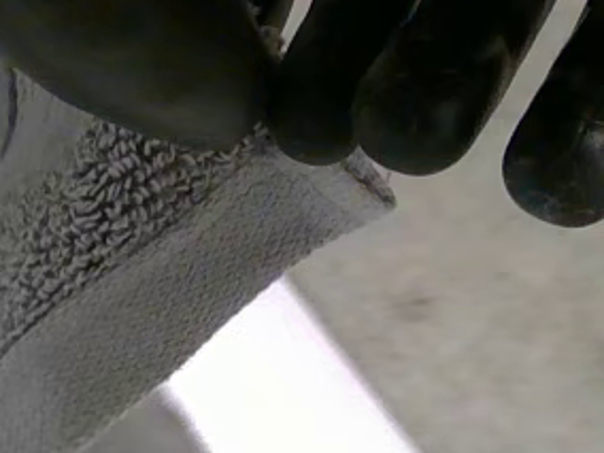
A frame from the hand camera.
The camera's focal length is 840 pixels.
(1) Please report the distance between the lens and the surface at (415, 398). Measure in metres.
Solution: Around 0.644 metres.
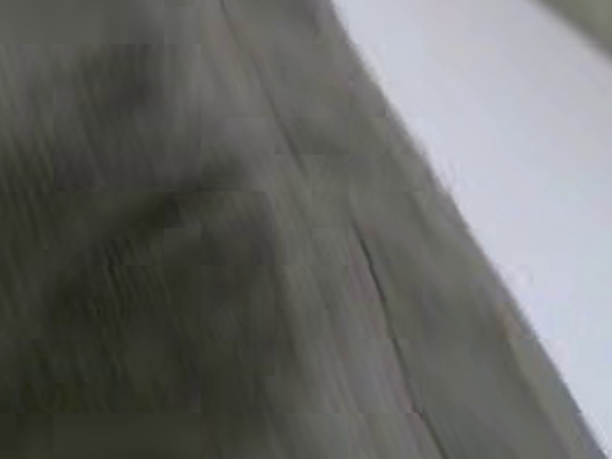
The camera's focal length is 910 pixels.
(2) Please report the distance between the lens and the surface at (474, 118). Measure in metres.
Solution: Around 0.474 metres.
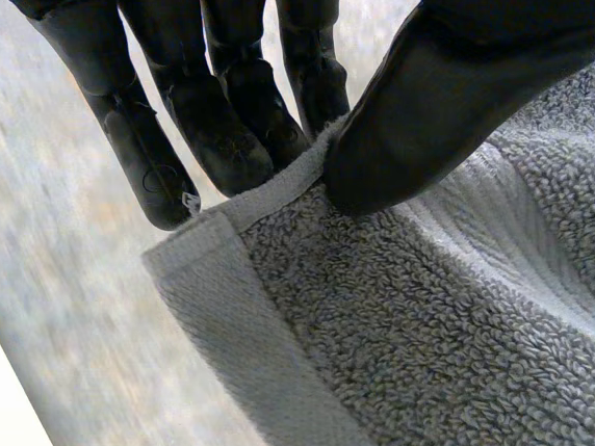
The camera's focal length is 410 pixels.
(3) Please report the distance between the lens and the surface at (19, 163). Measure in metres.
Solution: Around 0.515 metres.
